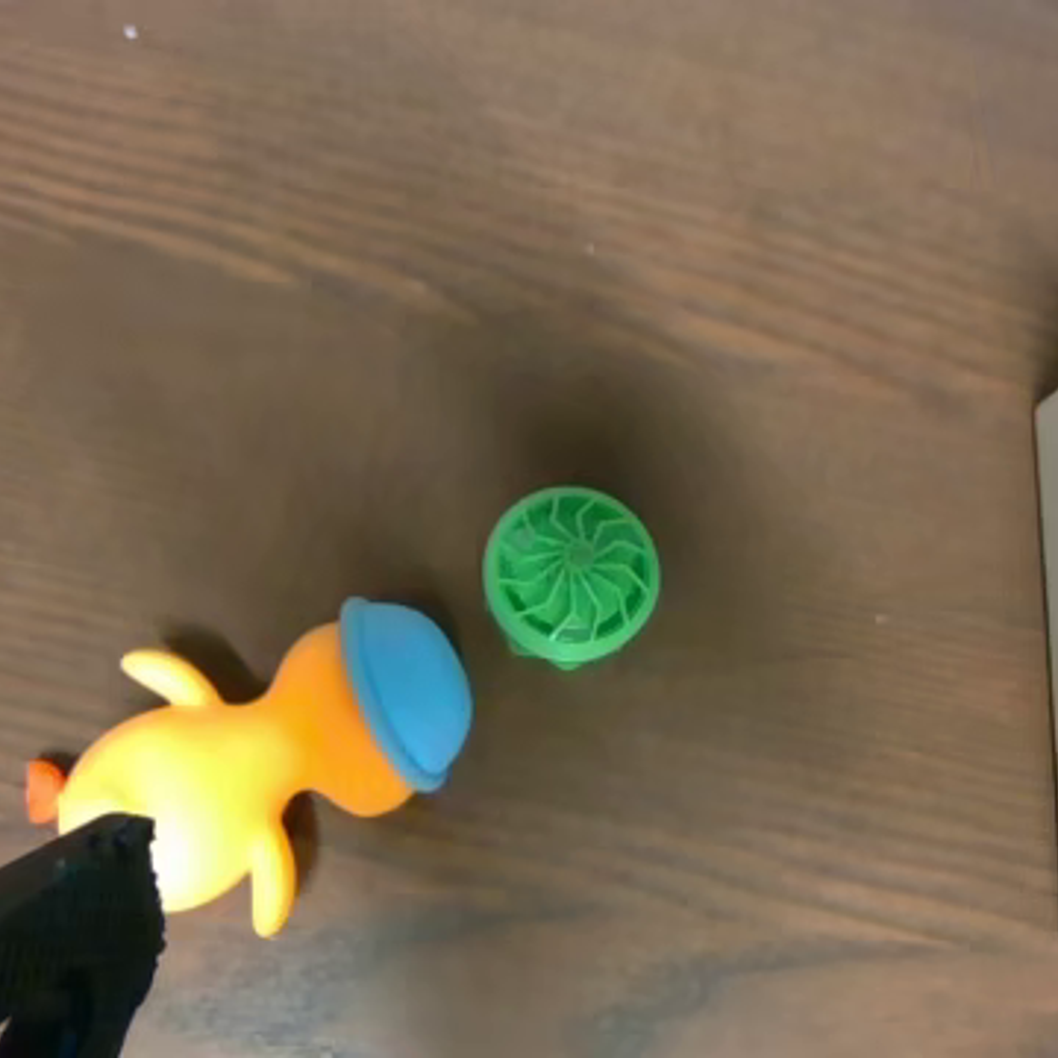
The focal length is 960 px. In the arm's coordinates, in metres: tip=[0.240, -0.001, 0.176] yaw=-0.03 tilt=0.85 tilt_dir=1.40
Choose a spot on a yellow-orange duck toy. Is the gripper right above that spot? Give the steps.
Yellow-orange duck toy: pixel (354, 730)
Going straight down, the gripper lands at: (482, 892)
Error right in the picture ~ -0.036 m
Error up in the picture ~ 0.039 m
Picture right, in the arm's axes = (cos(yaw), sin(yaw)) = (cos(-0.03), sin(-0.03)) = (1.000, -0.030)
Picture up, in the arm's axes = (-sin(yaw), cos(yaw)) = (0.030, 1.000)
Move = error right * picture right + error up * picture up = -0.036 * (1.000, -0.030) + 0.039 * (0.030, 1.000) = (-0.035, 0.040) m
Goal = tip + move = (0.240, -0.001) + (-0.035, 0.040) = (0.205, 0.039) m
Length of the move = sqrt((-0.035)**2 + 0.040**2) = 0.053 m
Lined up (within 0.02 m)? 0.053 >= 0.02, so no
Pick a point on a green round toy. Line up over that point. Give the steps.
Green round toy: pixel (571, 559)
Going straight down, the gripper lands at: (482, 892)
Error right in the picture ~ 0.019 m
Error up in the picture ~ 0.091 m
Picture right, in the arm's axes = (cos(yaw), sin(yaw)) = (cos(-0.03), sin(-0.03)) = (1.000, -0.030)
Picture up, in the arm's axes = (-sin(yaw), cos(yaw)) = (0.030, 1.000)
Move = error right * picture right + error up * picture up = 0.019 * (1.000, -0.030) + 0.091 * (0.030, 1.000) = (0.022, 0.090) m
Goal = tip + move = (0.240, -0.001) + (0.022, 0.090) = (0.262, 0.089) m
Length of the move = sqrt(0.022**2 + 0.090**2) = 0.093 m
Lined up already (within 0.02 m)? 0.093 >= 0.02, so no
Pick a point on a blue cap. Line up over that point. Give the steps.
Blue cap: pixel (401, 656)
Going straight down, the gripper lands at: (482, 892)
Error right in the picture ~ -0.026 m
Error up in the picture ~ 0.056 m
Picture right, in the arm's axes = (cos(yaw), sin(yaw)) = (cos(-0.03), sin(-0.03)) = (1.000, -0.030)
Picture up, in the arm's axes = (-sin(yaw), cos(yaw)) = (0.030, 1.000)
Move = error right * picture right + error up * picture up = -0.026 * (1.000, -0.030) + 0.056 * (0.030, 1.000) = (-0.024, 0.057) m
Goal = tip + move = (0.240, -0.001) + (-0.024, 0.057) = (0.216, 0.056) m
Length of the move = sqrt((-0.024)**2 + 0.057**2) = 0.062 m
Lined up already (within 0.02 m)? 0.062 >= 0.02, so no
